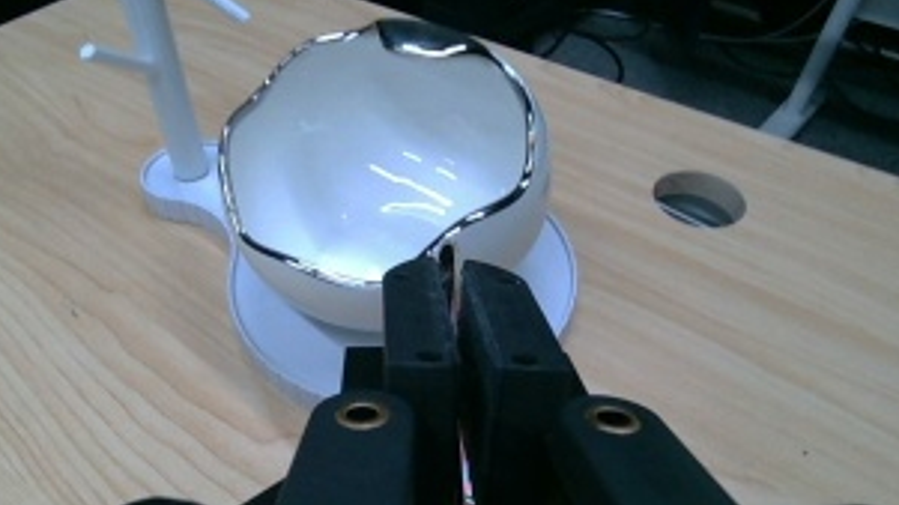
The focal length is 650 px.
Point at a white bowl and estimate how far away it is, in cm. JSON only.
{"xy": [380, 150], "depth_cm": 25.1}
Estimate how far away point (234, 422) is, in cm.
27.7
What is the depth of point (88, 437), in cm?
27.5
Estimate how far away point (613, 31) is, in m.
1.77
